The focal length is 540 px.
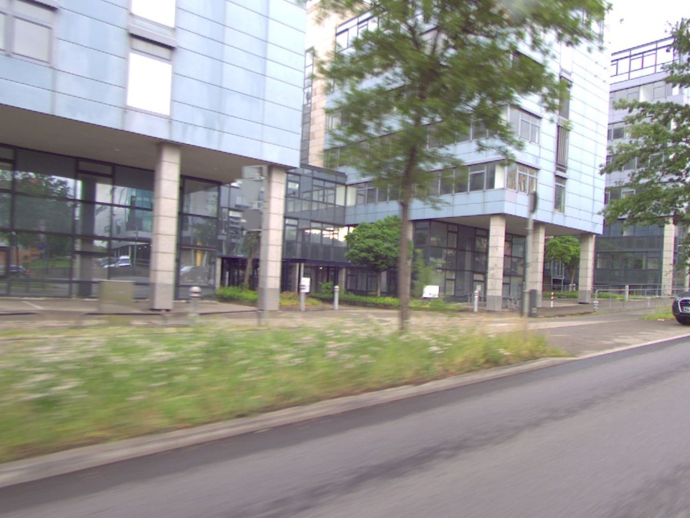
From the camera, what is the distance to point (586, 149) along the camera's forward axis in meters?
40.9

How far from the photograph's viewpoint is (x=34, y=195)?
22.2m

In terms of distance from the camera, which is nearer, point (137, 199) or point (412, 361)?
point (412, 361)

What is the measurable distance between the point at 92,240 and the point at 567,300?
121 ft

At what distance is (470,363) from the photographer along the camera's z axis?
791cm

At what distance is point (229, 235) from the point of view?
3845 cm

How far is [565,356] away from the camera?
376 inches

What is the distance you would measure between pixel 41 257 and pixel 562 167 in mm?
33393

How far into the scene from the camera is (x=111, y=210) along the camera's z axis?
24.4 metres

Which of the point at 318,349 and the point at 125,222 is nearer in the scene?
the point at 318,349

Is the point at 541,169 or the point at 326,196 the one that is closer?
the point at 541,169

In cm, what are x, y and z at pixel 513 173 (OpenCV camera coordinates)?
(1211, -594, 3968)

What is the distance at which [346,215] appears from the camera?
45611 mm

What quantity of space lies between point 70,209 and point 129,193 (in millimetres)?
2771

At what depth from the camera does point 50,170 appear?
22.7m

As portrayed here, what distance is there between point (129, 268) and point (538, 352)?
20682 mm

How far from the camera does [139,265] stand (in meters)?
25.2

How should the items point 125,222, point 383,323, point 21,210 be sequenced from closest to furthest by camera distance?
1. point 383,323
2. point 21,210
3. point 125,222

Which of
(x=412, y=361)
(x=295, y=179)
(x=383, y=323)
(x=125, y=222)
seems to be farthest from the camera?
(x=295, y=179)

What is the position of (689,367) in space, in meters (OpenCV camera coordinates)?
(5.66, 1.72, 9.09)

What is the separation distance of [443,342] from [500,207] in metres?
28.0

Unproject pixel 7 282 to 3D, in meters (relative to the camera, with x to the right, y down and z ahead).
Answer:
(-14.00, 0.92, 21.51)

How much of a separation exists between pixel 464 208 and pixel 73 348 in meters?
33.0
